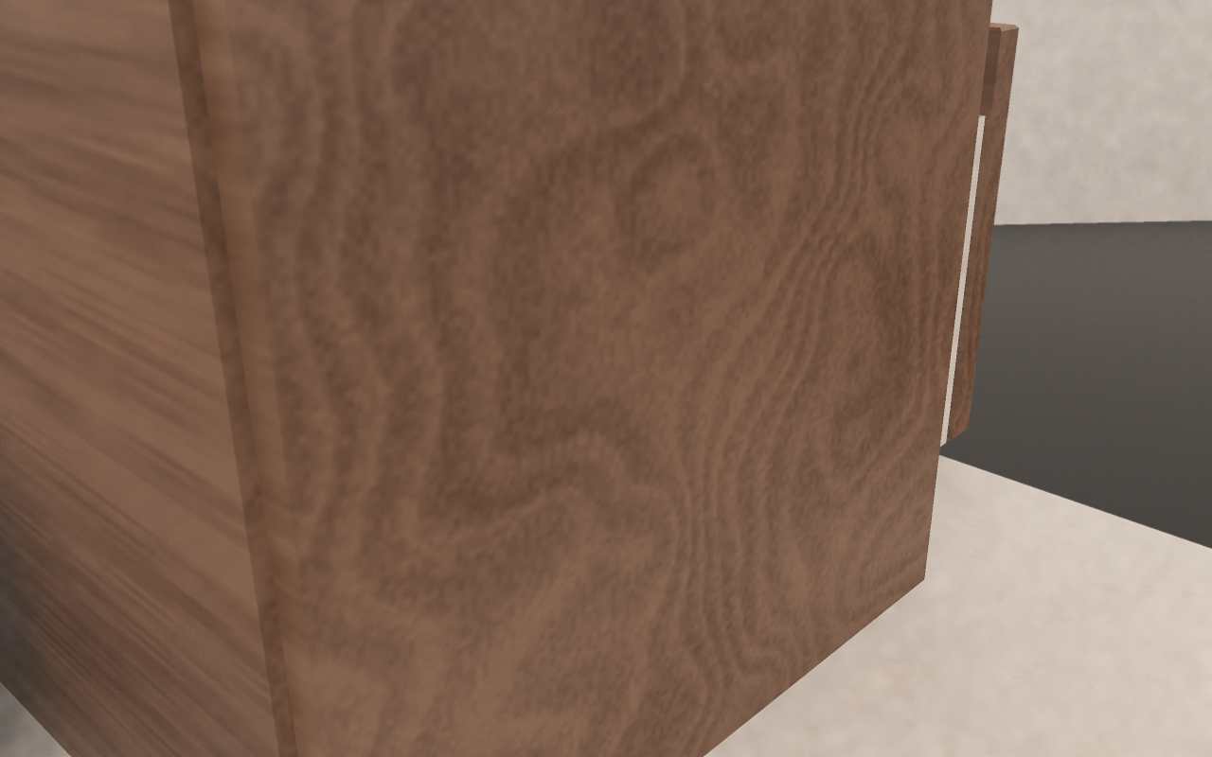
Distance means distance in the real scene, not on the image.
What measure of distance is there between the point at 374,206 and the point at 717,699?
173 millimetres

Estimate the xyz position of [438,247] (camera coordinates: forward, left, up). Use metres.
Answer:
(0.193, 0.027, 0.021)

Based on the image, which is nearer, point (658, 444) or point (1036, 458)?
point (658, 444)

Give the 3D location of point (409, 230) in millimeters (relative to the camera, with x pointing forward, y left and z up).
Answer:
(188, 31, 23)

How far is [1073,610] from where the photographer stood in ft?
1.184

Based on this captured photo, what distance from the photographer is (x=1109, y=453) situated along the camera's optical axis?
238.7cm

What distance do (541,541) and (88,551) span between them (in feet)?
0.316

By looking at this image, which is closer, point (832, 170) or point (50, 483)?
point (50, 483)

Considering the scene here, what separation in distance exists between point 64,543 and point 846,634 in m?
0.211

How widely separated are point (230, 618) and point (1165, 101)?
4.096m

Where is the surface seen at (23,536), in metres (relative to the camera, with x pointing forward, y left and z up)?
(0.276, 0.136, -0.037)

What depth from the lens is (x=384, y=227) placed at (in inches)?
7.24

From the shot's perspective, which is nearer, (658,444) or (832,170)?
(658,444)

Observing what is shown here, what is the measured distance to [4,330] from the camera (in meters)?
0.243

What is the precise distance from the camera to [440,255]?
0.194 metres

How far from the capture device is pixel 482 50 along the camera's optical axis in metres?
0.188

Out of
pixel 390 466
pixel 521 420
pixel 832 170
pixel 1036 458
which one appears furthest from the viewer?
pixel 1036 458

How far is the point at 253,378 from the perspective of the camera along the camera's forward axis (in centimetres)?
18.1

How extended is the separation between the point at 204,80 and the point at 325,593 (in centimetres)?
8.3

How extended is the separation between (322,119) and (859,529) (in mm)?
213

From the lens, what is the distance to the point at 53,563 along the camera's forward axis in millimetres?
266

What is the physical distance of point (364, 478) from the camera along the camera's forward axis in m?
0.195

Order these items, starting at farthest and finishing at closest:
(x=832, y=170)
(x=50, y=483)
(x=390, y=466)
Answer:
(x=832, y=170) > (x=50, y=483) > (x=390, y=466)
